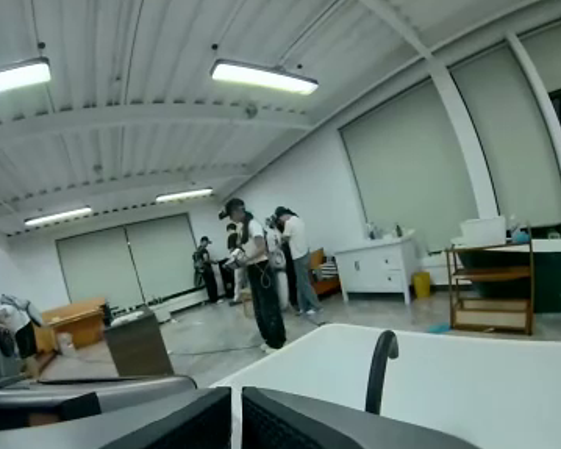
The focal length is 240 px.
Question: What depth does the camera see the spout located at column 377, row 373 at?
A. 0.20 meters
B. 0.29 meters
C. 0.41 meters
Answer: B.

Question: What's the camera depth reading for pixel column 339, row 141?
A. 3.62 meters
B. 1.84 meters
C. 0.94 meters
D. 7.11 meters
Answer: A.

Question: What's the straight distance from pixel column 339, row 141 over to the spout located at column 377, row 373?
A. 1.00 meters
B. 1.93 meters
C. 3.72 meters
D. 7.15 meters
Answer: C.

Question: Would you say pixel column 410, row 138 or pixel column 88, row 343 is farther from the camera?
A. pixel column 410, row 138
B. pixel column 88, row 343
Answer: B.

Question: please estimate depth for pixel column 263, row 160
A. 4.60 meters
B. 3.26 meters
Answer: A.

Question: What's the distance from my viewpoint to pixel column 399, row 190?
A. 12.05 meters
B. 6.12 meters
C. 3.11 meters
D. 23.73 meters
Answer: C.

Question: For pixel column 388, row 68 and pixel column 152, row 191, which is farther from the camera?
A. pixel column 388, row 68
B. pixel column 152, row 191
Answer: B.

